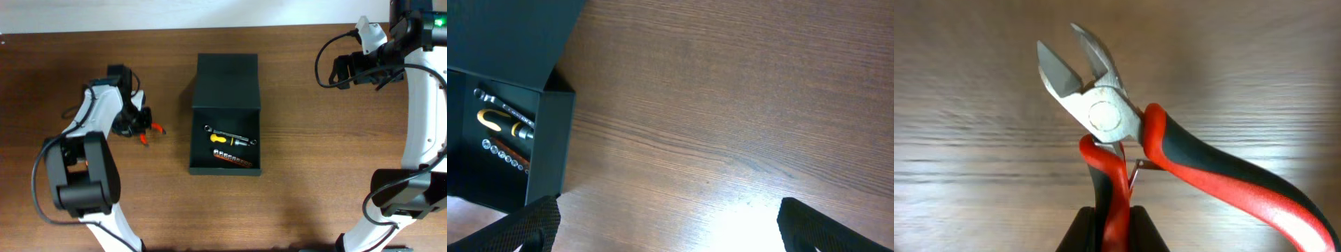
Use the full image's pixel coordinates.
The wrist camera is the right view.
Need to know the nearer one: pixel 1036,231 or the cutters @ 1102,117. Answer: cutters @ 1102,117
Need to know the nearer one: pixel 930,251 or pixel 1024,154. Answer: pixel 1024,154
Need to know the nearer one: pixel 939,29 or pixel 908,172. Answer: pixel 939,29
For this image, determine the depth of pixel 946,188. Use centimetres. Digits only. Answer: 13.0
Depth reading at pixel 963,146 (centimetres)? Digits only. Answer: 12.1
